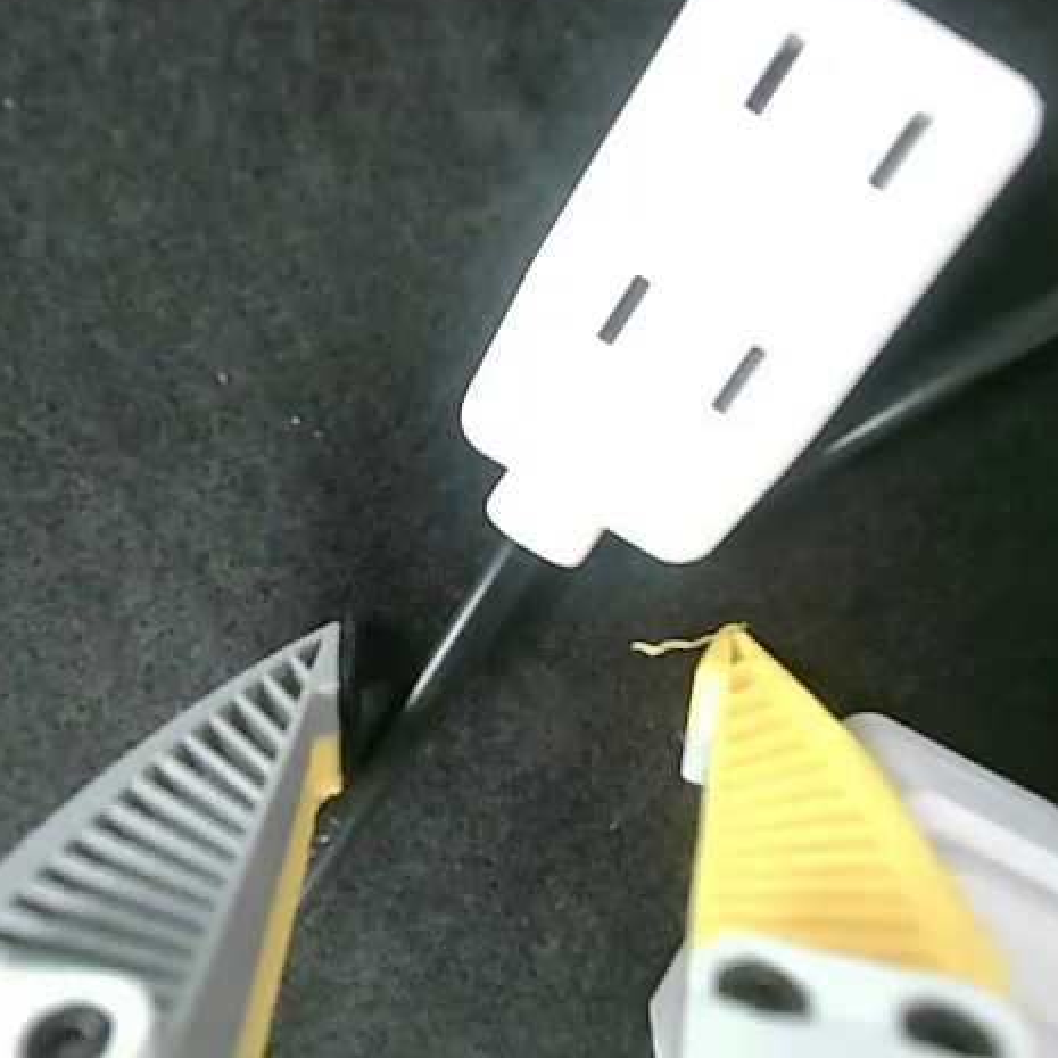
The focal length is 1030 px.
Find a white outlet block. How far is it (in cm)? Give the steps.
Location: (747, 262)
Edges: (575, 189), (865, 368)
Apparent size = √((865 - 575)² + (368 - 189)²) = 341 px
Actual size ≈ 3.0 cm
Distance = focal length · actual size / apparent size = 1030 · 3.0 / 341 = 9.1 cm
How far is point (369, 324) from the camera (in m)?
0.113
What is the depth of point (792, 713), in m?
0.103
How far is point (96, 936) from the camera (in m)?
0.082
